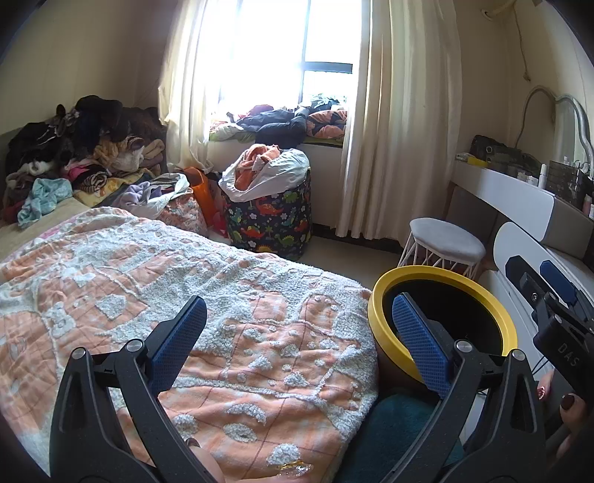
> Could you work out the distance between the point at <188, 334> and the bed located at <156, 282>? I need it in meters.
0.286 meters
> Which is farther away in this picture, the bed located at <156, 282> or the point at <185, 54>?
the point at <185, 54>
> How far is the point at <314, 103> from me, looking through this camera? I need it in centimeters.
149.3 centimeters
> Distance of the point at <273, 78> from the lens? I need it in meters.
1.921 meters
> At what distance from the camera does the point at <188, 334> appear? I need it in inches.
3.3 inches
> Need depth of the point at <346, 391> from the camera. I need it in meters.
0.210 meters
